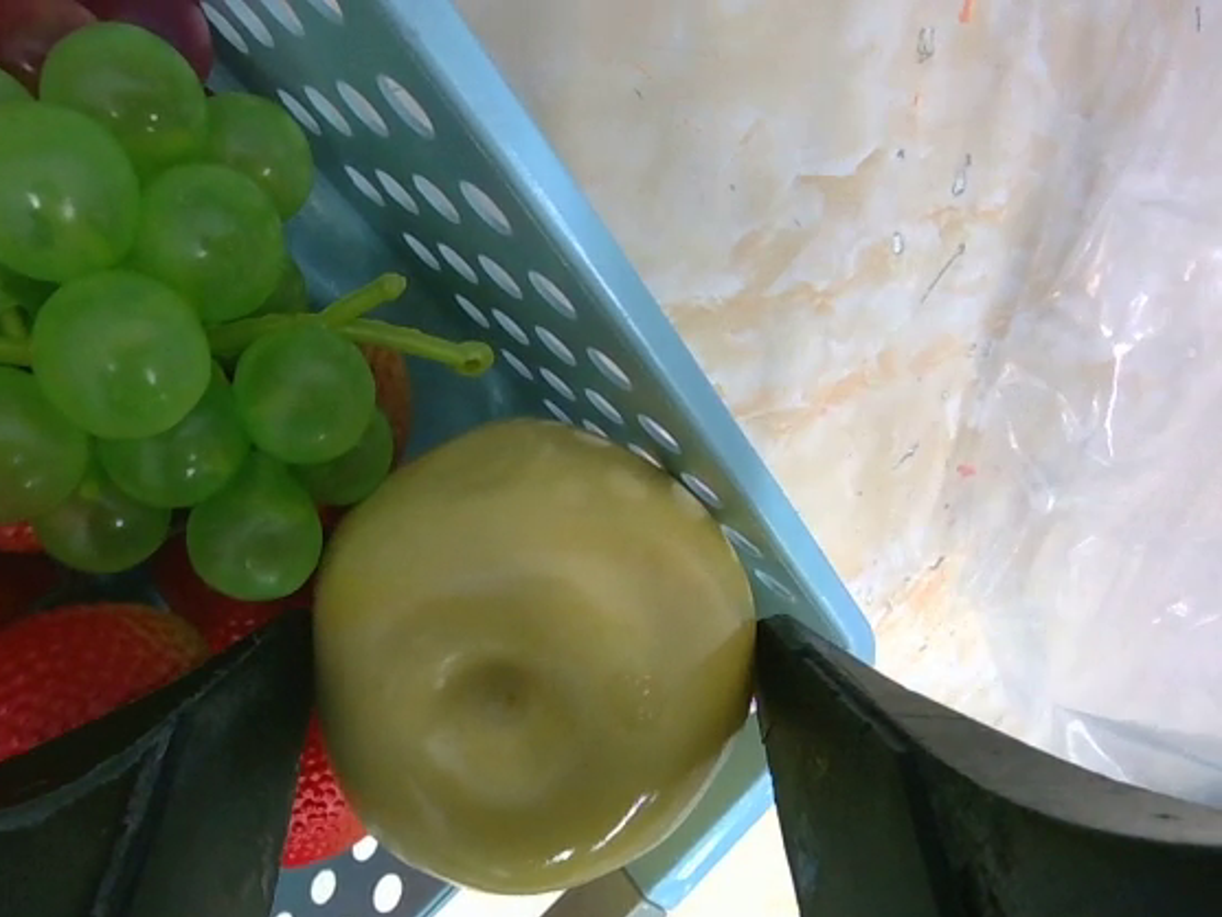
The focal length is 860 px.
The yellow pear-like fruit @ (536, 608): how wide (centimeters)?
6.3 cm
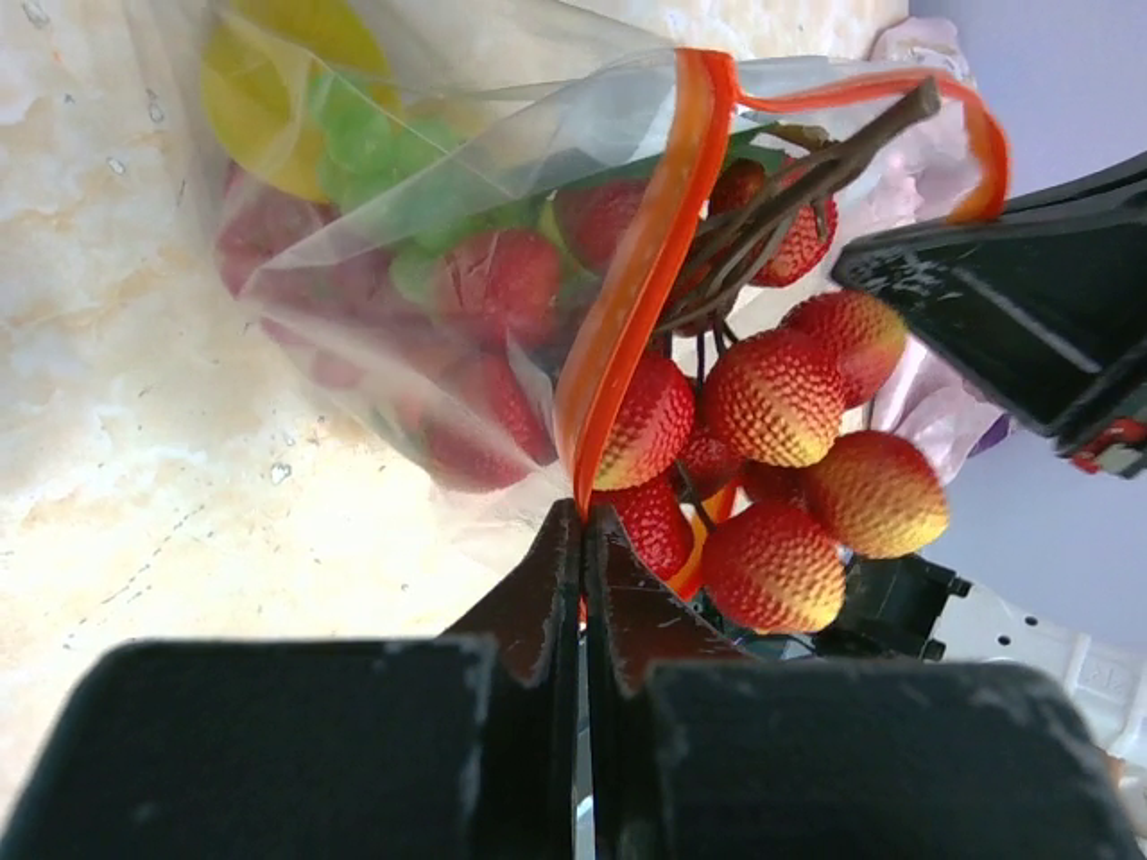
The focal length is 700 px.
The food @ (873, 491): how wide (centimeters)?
3.3 cm
